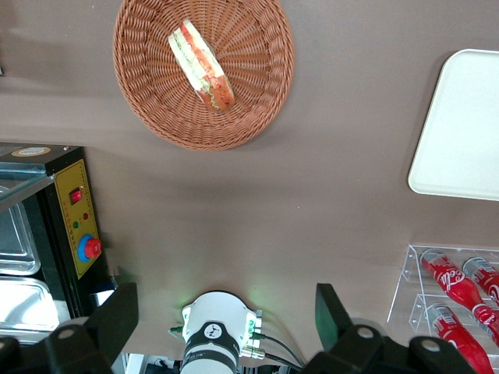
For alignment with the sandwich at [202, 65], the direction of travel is left.
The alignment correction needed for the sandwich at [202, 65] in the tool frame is 0.06 meters left and 0.19 meters up.
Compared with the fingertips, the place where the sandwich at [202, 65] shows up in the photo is higher.
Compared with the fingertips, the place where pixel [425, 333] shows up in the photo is lower.
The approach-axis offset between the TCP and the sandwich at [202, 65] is 0.32 meters.
